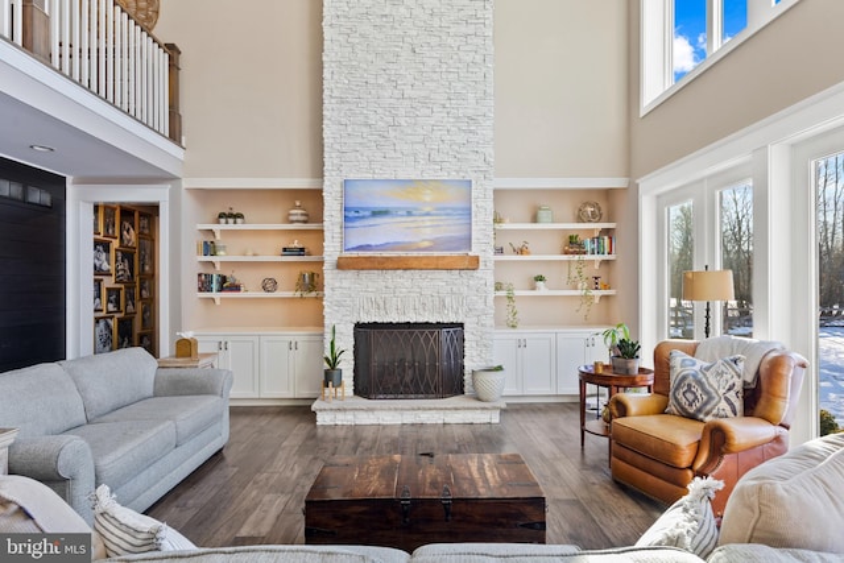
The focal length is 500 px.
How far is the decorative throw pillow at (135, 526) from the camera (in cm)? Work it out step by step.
Endpoints: (98, 487), (195, 549)
True span ≈ 25.1 cm
Apparent span = √((195 − 98)² + (549 − 487)²) = 115 px
Distance = focal length × true span ÷ apparent span = 500 × 25.1 ÷ 115 = 109.1 cm
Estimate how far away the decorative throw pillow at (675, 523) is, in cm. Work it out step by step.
Endpoints: (713, 477), (699, 557)
True span ≈ 17.4 cm
Apparent span = √((713 − 699)² + (557 − 477)²) = 81 px
Distance = focal length × true span ÷ apparent span = 500 × 17.4 ÷ 81 = 107.4 cm
